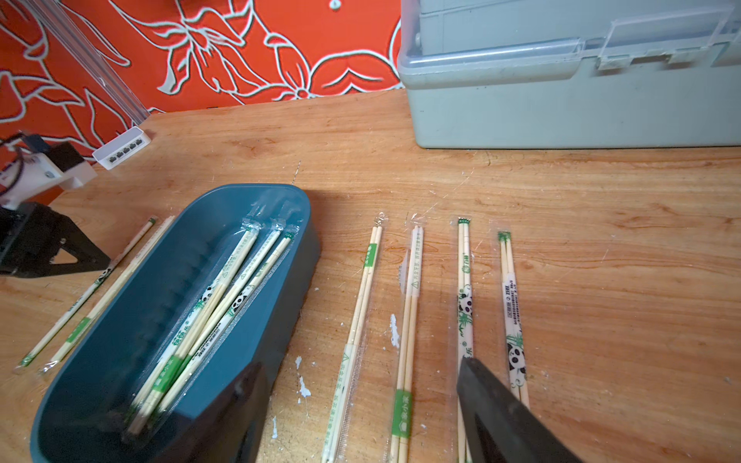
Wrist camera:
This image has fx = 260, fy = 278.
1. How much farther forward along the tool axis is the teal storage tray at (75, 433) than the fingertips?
Around 2.0 inches.
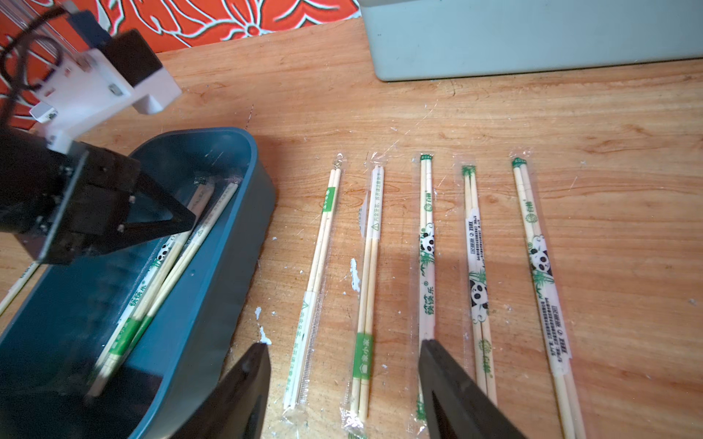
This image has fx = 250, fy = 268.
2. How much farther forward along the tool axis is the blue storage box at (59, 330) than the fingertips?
Around 3.2 inches.
